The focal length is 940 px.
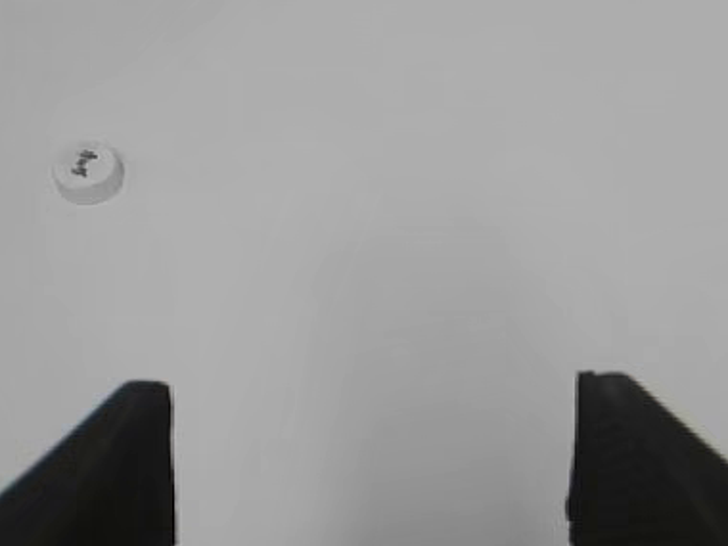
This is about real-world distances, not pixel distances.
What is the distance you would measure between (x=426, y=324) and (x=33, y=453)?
0.170 meters

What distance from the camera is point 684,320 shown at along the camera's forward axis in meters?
0.419

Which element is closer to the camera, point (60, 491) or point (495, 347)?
point (60, 491)

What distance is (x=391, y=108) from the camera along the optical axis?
0.490 metres

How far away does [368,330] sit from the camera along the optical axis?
1.363ft

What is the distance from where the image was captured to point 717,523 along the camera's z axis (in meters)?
0.083

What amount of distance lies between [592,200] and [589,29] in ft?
0.408

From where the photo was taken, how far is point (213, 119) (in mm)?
483

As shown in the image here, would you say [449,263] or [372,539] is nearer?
[372,539]

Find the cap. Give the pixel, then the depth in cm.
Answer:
[91, 171], 44.7 cm

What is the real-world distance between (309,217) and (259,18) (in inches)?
5.63

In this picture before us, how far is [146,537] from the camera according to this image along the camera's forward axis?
107 millimetres

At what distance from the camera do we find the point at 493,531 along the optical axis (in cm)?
36.7

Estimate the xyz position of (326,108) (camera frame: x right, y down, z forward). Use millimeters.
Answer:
(-19, -86, 489)

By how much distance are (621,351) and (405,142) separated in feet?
0.497

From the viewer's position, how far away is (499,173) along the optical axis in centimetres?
46.7

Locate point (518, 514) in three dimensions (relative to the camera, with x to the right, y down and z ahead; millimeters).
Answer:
(61, 95, 371)

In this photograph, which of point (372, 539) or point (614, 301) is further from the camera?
point (614, 301)
